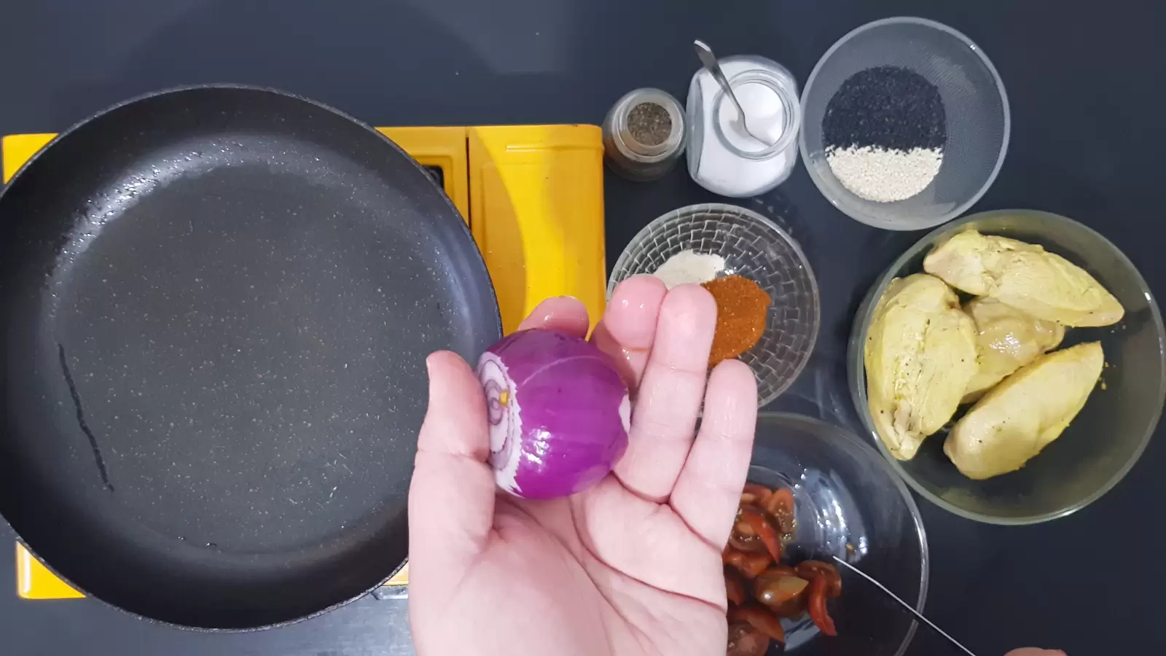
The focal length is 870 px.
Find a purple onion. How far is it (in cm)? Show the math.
Location: (553, 413)
Edge pixels: (536, 328), (567, 495)
Size in pixels = sqrt((567 - 536)**2 + (495 - 328)**2) = 170 px
True size ~ 7.6 cm
Distance from the camera = focal length * true size / size in pixels = 870 * 7.6 / 170 = 38.9 cm
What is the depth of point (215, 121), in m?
0.450
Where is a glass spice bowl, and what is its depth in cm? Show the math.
Location: (750, 262)
Edge pixels: (668, 213), (813, 343)
Size in pixels = sqrt((813 - 668)**2 + (343 - 213)**2) = 195 px
True size ~ 11.9 cm
Distance from the camera = focal length * true size / size in pixels = 870 * 11.9 / 195 = 53.1 cm
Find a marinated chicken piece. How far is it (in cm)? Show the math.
Location: (1024, 279)
Edge pixels: (928, 254), (1124, 312)
Size in pixels = sqrt((1124 - 928)**2 + (312 - 254)**2) = 204 px
True size ~ 11.7 cm
Distance from the camera = focal length * true size / size in pixels = 870 * 11.7 / 204 = 49.9 cm
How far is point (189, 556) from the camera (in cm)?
44.7
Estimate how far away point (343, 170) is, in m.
0.459
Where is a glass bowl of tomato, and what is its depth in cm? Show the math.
Location: (806, 536)
Edge pixels: (808, 417), (829, 655)
Size in pixels = sqrt((829 - 808)**2 + (655 - 417)**2) = 239 px
True size ~ 14.0 cm
Distance from the camera = focal length * true size / size in pixels = 870 * 14.0 / 239 = 51.0 cm
